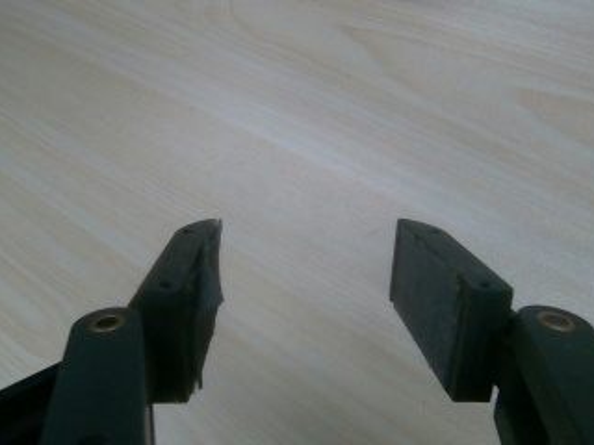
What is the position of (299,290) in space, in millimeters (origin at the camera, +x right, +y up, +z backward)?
(1, -27, -164)

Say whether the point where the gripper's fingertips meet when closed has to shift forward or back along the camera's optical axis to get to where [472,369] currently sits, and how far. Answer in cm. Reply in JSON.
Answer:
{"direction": "back", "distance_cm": 3.7}

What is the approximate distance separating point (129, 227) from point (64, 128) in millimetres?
77

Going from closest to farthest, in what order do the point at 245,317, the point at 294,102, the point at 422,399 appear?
1. the point at 422,399
2. the point at 245,317
3. the point at 294,102

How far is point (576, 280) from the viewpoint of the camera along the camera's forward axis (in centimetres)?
14.7

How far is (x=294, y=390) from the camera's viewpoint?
6.02 inches

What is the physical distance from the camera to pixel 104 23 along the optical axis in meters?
0.232

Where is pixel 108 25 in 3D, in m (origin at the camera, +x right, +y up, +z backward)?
(-0.112, 0.117, -0.231)

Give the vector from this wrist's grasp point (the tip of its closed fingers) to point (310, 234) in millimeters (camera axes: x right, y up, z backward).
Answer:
(4, 1, -57)

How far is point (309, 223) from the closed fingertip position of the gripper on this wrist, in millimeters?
59

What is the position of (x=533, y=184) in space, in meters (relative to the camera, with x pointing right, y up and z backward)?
(0.090, 0.015, -0.160)

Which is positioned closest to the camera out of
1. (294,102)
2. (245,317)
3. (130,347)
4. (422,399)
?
(130,347)

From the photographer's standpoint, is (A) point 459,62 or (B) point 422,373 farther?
(A) point 459,62

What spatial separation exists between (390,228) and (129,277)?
0.385 feet

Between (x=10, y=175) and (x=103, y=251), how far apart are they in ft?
0.265

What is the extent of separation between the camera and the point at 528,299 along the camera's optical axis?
0.487 ft

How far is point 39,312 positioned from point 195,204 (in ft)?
0.298

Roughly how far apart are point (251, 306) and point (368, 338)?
0.048 metres

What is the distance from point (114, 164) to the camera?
0.200 metres

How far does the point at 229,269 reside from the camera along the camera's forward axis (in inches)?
6.77

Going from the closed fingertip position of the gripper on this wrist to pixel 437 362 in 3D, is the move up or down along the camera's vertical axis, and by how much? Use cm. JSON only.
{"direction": "down", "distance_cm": 2.2}

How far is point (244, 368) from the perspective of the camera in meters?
0.159

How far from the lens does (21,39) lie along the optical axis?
242mm

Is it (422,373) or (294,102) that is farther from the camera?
(294,102)

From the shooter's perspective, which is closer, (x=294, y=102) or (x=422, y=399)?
(x=422, y=399)

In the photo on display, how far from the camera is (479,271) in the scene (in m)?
0.077

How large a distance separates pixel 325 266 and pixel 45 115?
18.1 cm
